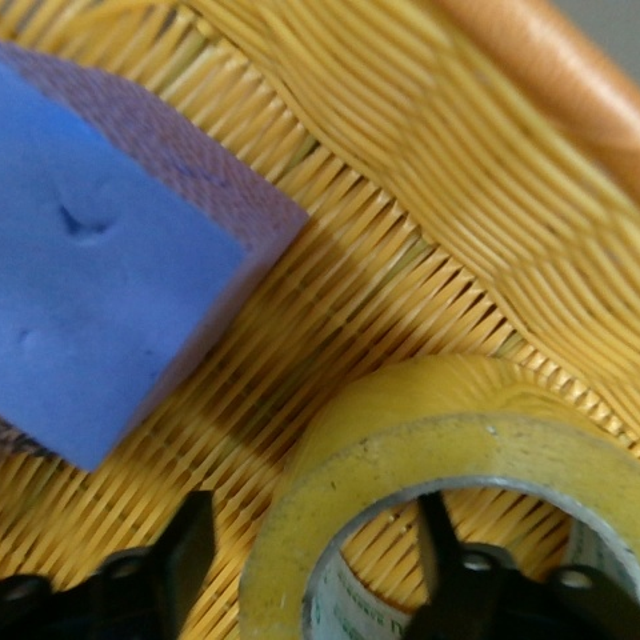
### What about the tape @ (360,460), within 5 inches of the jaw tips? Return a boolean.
True

